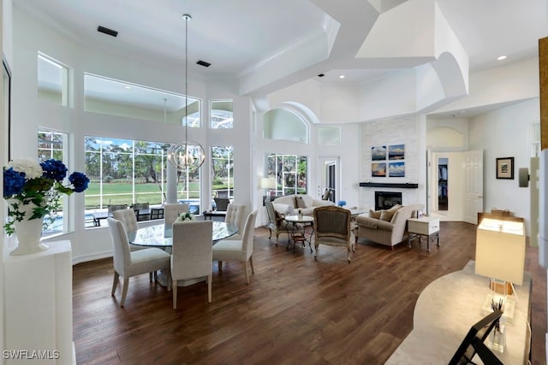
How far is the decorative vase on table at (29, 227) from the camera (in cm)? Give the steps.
Opposite edges: (29, 204), (29, 254)
Physical span ≈ 34.2 cm
Span in pixels = 254 − 204 = 50 px
Focal length ≈ 250 px
Distance = focal length × physical span / span in pixels = 250 × 34.2 / 50 = 171.0 cm
